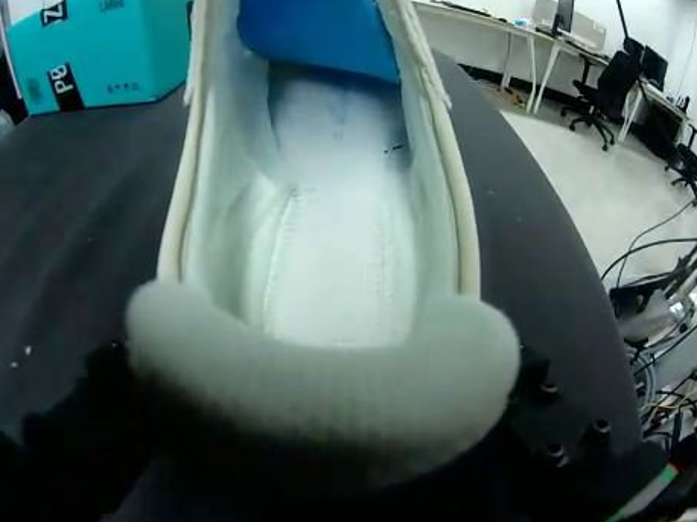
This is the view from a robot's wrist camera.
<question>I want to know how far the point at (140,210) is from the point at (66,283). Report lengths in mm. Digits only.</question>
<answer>72</answer>
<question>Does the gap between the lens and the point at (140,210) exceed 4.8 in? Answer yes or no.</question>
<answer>Yes</answer>
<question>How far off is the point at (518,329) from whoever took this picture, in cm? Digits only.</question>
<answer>15.2</answer>
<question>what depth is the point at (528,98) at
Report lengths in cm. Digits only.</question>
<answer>250.3</answer>
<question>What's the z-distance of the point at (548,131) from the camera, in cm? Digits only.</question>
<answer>213.6</answer>
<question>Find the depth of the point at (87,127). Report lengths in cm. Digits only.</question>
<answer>24.5</answer>
